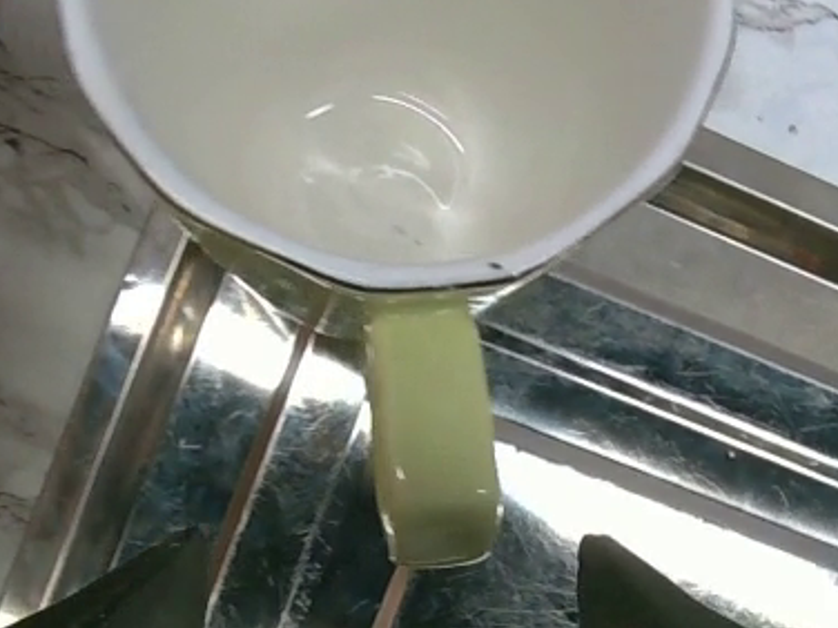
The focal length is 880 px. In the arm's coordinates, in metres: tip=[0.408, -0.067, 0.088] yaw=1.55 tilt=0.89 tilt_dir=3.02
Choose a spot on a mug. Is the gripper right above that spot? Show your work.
Mug: at (391, 99)
Spot straight below the gripper: (391, 553)
Gap right in the picture ≈ 0.003 m
Gap up in the picture ≈ 0.096 m
Picture right, in the arm's axes = (cos(yaw), sin(yaw)) = (cos(1.55), sin(1.55)) = (0.021, 1.000)
Picture up, in the arm's axes = (-sin(yaw), cos(yaw)) = (-1.000, 0.021)
Move = gap right × picture right + gap up × picture up = 0.003 × (0.021, 1.000) + 0.096 × (-1.000, 0.021) = (-0.096, 0.005) m
Goal = tip + move = (0.408, -0.067) + (-0.096, 0.005) = (0.312, -0.062) m
Distance to move = √((-0.096)² + 0.005²) = 0.096 m
Lined up (within 0.02 m)? 0.096 ≥ 0.02, so no
